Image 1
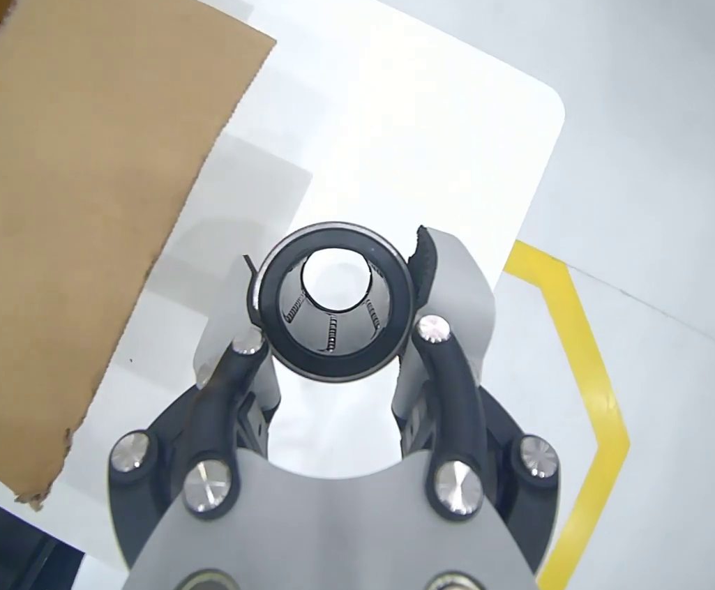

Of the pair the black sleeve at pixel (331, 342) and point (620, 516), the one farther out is point (620, 516).
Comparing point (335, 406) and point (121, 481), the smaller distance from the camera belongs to point (121, 481).
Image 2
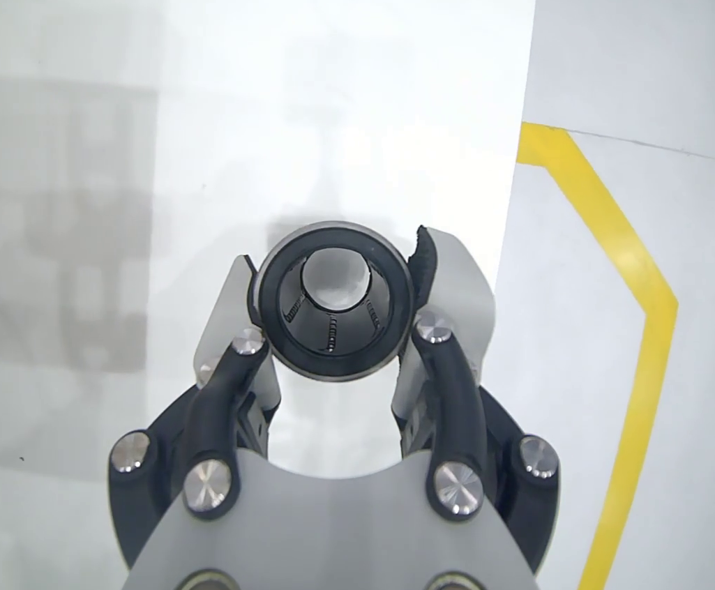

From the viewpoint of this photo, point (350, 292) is 7.3 inches away.
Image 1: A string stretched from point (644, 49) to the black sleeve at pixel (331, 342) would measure 59.8 inches.
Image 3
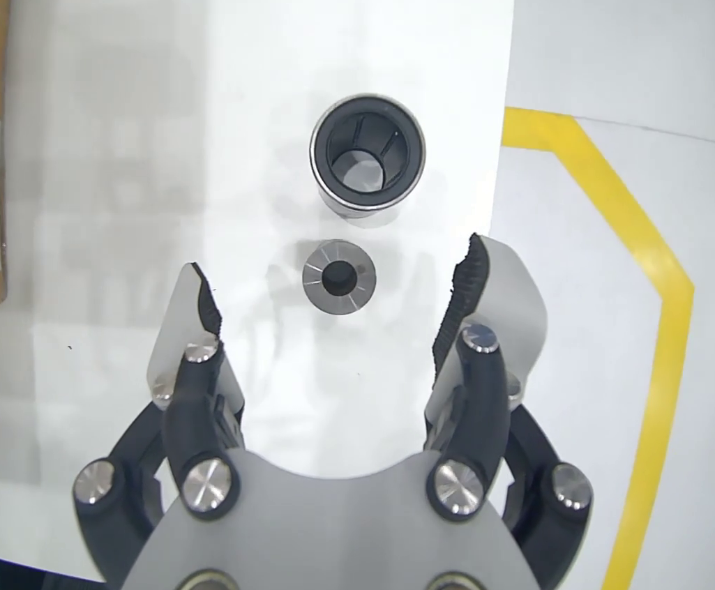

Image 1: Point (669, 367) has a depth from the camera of 38.4 inches.
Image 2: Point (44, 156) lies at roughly 6.1 inches from the camera.
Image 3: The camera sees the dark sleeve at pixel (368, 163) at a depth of 8.0 inches.
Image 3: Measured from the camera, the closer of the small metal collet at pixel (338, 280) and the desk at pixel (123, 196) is the small metal collet.
